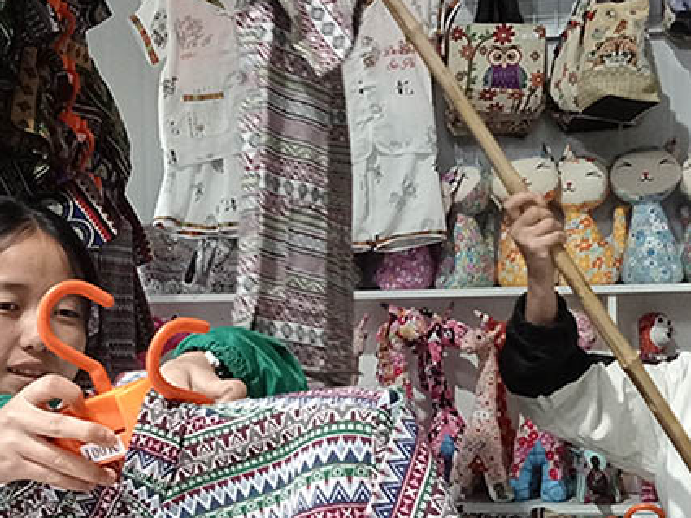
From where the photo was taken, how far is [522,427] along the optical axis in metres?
3.08

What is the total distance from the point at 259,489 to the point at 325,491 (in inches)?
2.6

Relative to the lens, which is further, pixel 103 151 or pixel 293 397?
pixel 103 151

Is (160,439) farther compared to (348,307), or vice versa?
(348,307)

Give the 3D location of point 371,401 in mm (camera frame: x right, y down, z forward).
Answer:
(22, 124, 940)

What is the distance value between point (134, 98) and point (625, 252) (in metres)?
1.69

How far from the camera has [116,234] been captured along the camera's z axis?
227cm

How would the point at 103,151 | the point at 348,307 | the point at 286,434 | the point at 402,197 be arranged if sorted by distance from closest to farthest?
the point at 286,434, the point at 348,307, the point at 103,151, the point at 402,197

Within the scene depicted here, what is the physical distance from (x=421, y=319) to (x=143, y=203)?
1.12 m

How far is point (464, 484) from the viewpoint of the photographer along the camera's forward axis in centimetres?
305

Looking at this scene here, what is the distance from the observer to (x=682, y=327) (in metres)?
3.29

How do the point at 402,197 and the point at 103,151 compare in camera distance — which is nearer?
the point at 103,151

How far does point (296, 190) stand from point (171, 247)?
1.67m

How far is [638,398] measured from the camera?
2186 mm

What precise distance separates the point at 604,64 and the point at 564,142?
17.7 inches

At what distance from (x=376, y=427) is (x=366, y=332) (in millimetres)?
2395

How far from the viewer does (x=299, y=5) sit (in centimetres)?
168

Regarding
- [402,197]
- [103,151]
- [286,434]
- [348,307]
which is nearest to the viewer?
[286,434]

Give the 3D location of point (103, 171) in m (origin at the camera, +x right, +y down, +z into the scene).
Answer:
(-0.53, -0.19, 2.41)

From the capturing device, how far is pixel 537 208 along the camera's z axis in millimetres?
1882

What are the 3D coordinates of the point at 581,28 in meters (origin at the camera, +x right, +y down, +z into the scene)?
(0.63, -0.61, 3.03)

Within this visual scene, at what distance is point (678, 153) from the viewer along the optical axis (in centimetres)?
325

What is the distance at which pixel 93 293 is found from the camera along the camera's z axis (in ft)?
3.36
